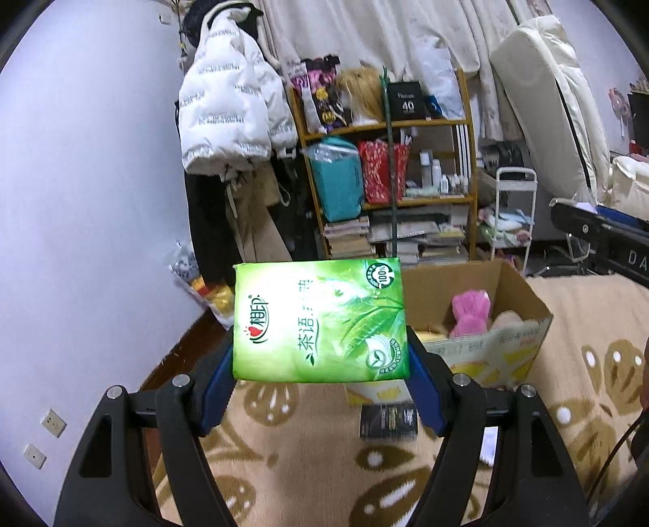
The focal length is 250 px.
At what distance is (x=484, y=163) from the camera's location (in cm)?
89.9

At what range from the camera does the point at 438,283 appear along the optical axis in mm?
332

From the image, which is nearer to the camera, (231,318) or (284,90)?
(284,90)

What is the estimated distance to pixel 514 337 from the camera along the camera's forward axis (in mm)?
191

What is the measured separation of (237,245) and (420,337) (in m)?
0.845

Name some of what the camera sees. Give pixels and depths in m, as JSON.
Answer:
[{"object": "open cardboard box", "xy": [523, 300], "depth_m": 0.242}, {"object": "white puffer jacket", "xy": [231, 106], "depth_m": 0.589}, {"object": "green tissue pack", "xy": [319, 320], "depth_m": 0.096}, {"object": "wooden shelf", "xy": [433, 123], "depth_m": 0.784}, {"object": "pink plush", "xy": [471, 312], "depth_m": 0.286}]

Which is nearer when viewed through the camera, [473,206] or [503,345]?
[503,345]

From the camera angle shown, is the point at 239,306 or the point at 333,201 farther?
the point at 333,201

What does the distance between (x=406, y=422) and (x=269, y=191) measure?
0.951 m

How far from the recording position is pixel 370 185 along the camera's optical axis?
0.953 m

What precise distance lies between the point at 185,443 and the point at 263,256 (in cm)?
103.3

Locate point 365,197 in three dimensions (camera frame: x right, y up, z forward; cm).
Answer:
(18.2, 27.4, 99.1)

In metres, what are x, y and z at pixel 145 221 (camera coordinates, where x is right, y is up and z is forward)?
(-0.724, 0.175, 0.845)

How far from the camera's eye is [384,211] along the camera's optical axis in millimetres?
1028

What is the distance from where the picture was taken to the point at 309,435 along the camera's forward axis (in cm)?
25.4

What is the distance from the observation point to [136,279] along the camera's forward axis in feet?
2.641

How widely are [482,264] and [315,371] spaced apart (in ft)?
1.060

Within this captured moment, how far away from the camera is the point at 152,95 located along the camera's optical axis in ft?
2.518
